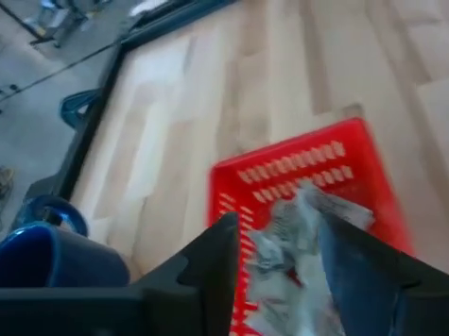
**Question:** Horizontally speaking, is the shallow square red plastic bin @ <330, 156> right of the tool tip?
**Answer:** Yes

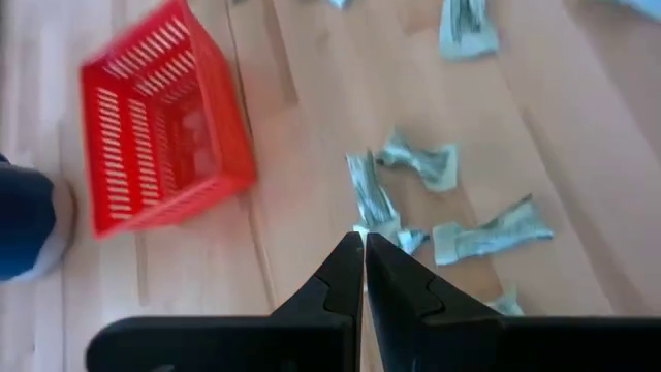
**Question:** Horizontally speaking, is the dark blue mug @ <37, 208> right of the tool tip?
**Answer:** No

